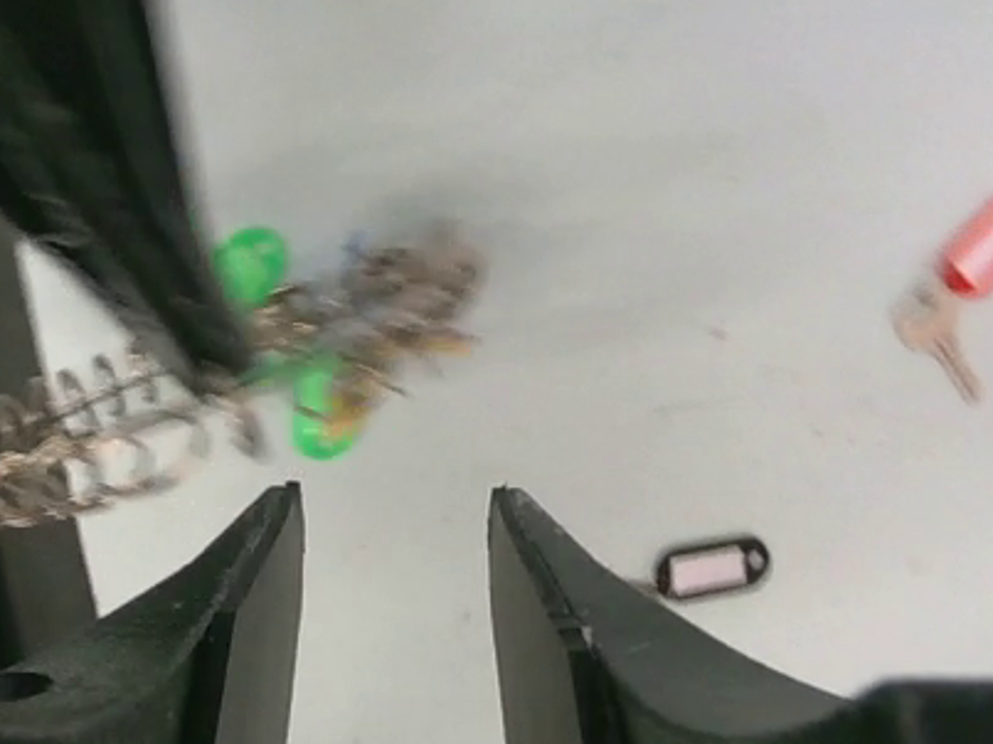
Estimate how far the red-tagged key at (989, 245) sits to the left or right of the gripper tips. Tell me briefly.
Roughly 23.3 cm to the right.
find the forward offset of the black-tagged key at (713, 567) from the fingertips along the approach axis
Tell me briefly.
Approximately 10.7 cm.
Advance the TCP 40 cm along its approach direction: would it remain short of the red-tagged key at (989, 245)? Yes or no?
no
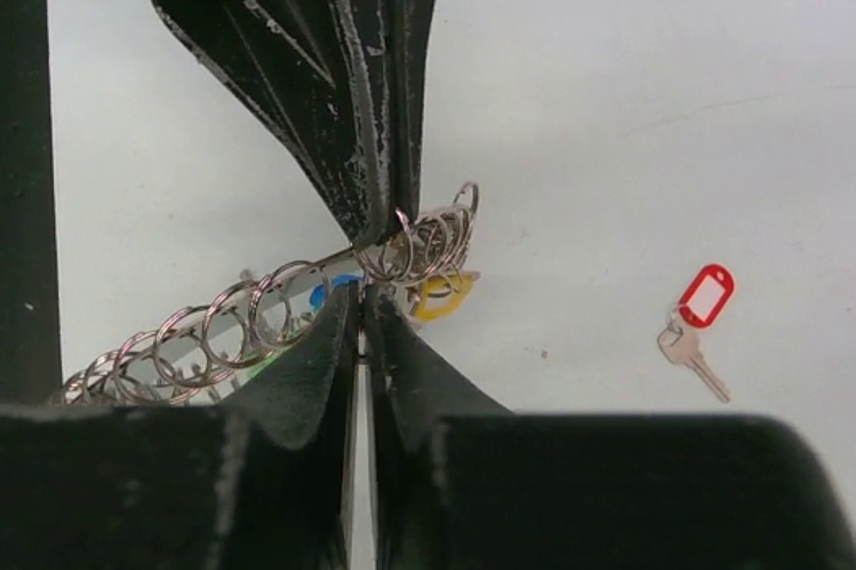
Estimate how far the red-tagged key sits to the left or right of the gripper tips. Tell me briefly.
Roughly 20.0 cm to the right.
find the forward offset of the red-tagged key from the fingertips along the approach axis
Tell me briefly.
Approximately 12.0 cm.
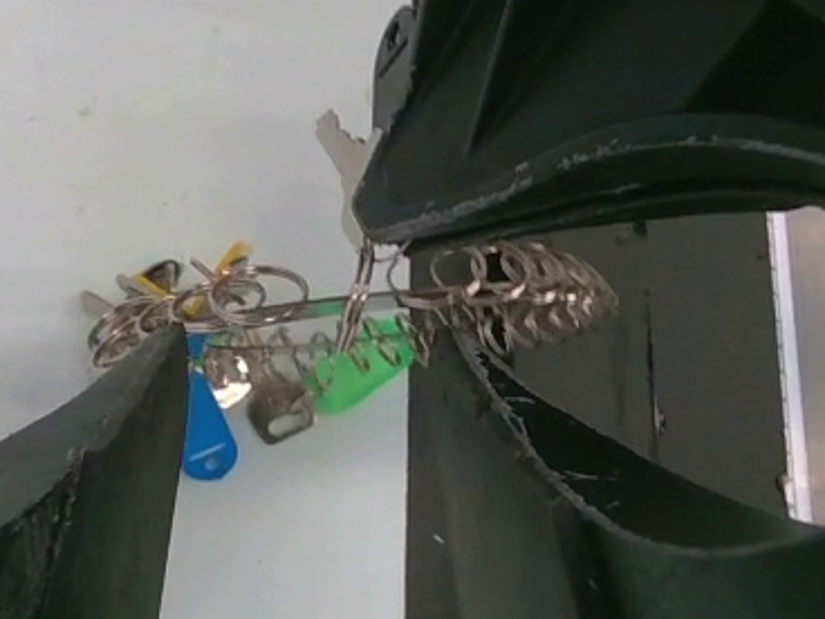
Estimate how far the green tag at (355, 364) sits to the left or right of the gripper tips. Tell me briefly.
Roughly 1.7 cm to the right.
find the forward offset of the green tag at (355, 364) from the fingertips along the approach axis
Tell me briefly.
Approximately 9.9 cm.
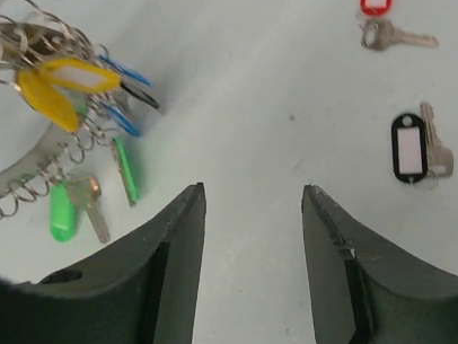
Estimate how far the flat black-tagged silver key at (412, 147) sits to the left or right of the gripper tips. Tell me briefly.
Roughly 10.6 cm to the right.
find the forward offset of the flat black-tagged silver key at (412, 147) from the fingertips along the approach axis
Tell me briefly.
Approximately 10.5 cm.
